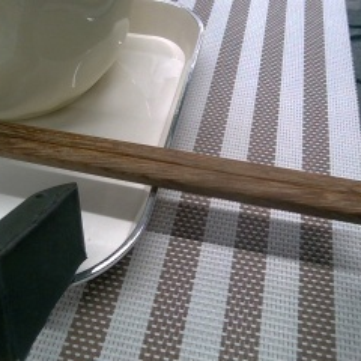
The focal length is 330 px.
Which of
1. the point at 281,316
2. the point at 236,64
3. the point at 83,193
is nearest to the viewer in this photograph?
the point at 281,316

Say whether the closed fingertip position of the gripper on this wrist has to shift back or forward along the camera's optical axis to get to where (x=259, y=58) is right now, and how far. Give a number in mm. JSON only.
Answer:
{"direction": "forward", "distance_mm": 57}

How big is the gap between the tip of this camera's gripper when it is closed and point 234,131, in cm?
4.1

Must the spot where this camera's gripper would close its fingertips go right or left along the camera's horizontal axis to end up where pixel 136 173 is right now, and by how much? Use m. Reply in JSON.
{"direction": "left", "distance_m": 0.028}

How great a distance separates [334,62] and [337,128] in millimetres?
48

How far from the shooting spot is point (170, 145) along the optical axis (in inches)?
5.41

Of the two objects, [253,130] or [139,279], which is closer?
[139,279]

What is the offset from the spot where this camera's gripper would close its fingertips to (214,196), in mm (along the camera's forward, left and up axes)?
(-19, 6, 2)

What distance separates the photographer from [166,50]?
17.0 cm

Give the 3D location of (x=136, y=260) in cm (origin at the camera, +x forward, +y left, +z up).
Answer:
(11.0, 1.5, -2.7)

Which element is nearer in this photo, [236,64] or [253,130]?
[253,130]

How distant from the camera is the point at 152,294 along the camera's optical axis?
10.4cm

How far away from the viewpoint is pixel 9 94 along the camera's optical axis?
114 millimetres

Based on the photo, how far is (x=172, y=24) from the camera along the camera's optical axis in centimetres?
16.9

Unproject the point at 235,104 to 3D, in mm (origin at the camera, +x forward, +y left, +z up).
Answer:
(150, -26, 35)

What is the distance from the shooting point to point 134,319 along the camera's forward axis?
0.100 m

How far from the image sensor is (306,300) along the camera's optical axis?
0.330 ft

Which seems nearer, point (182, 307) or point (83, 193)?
point (182, 307)

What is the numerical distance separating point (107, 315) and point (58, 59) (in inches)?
3.26

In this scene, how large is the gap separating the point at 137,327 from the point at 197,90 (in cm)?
10.6

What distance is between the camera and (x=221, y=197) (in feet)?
0.303

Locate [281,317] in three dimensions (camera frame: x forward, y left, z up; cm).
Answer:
(9.8, -3.1, -4.2)

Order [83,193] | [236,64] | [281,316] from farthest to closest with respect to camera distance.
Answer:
[236,64]
[83,193]
[281,316]

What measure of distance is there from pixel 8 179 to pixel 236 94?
4.11 inches

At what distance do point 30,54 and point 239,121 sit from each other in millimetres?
84

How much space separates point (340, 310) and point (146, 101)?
11.3 centimetres

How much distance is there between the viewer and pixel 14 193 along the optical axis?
125 mm
